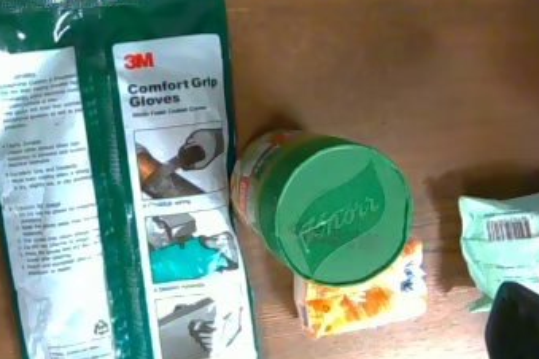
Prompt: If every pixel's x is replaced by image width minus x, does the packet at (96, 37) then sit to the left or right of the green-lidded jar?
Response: right

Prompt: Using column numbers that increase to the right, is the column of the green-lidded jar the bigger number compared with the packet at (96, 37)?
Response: yes

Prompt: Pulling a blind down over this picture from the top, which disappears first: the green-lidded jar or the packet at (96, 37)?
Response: the packet

